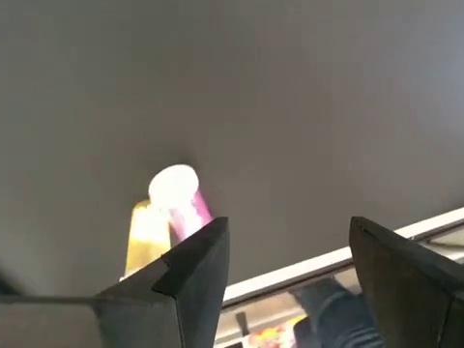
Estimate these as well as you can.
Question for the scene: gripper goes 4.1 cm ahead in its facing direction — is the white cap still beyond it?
yes
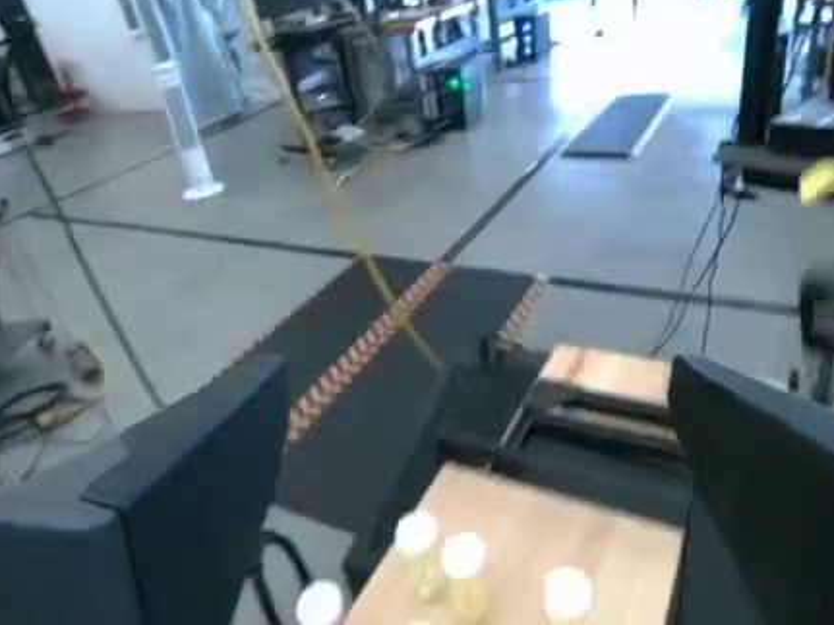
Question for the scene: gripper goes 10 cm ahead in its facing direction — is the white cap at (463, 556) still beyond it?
yes
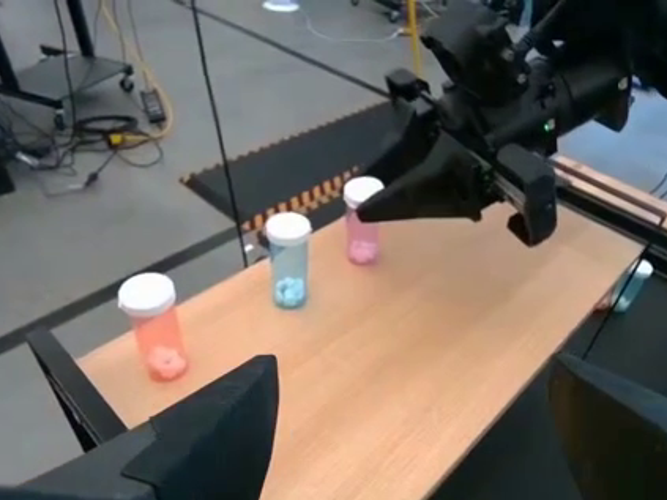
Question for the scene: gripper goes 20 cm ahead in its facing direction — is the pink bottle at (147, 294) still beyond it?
no
